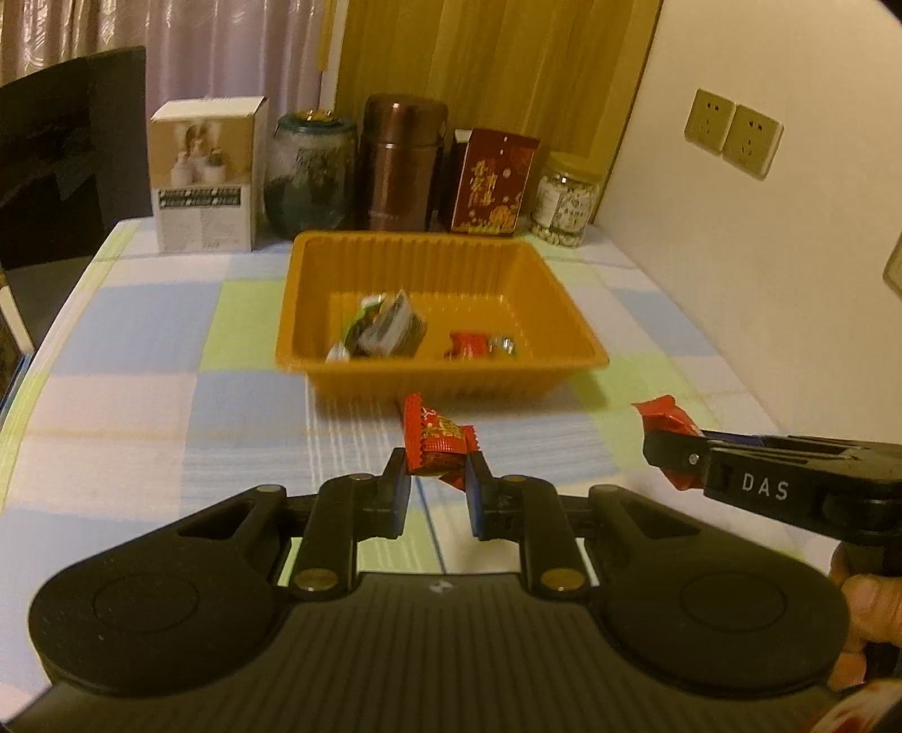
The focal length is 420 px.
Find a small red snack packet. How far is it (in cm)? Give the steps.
Location: (437, 444)
Edges: (404, 431), (472, 451)
Apparent size = sqrt((472 - 404)^2 + (451 - 431)^2) = 71 px
Actual size: about 2.6 cm
Distance = focal length * actual size / apparent size = 420 * 2.6 / 71 = 15.4 cm
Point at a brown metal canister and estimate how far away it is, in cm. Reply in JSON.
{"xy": [402, 138], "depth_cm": 48.2}
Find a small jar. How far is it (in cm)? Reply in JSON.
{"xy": [568, 189], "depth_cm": 59.9}
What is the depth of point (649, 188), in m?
0.622
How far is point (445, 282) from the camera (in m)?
0.483
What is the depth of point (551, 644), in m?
0.046
